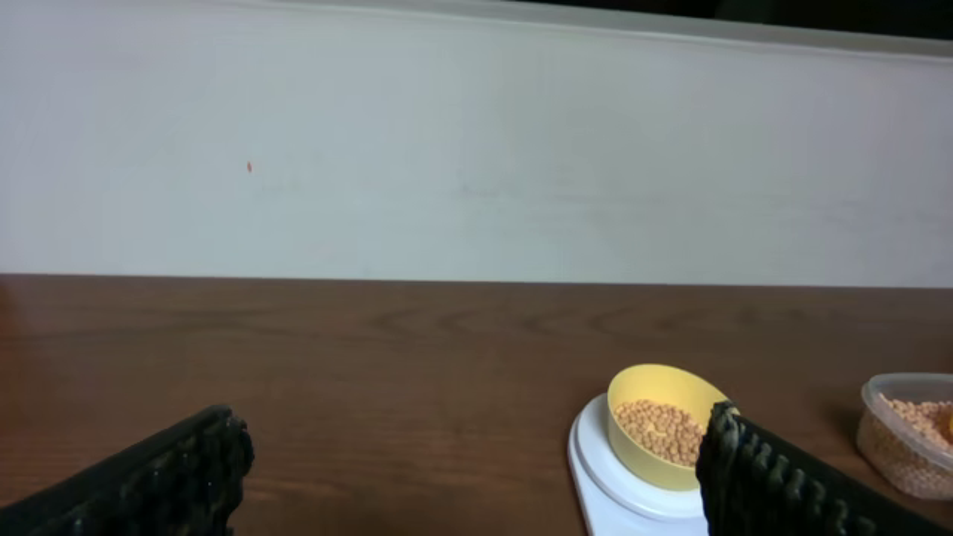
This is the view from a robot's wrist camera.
Prompt: Work out how the tool tip must move in its own frame to touch the scale near [594, 477].
Response: The fingertips need to go 9.9 cm to the right, 27.3 cm down and 22.5 cm forward.

Prompt: can u tell if the bowl near [666, 392] is left or right of gripper
Response: Confirmed: right.

Prompt: fingertips to the bowl near [666, 392], forward component along the gripper's axis only?
Response: Roughly 29.9 cm.

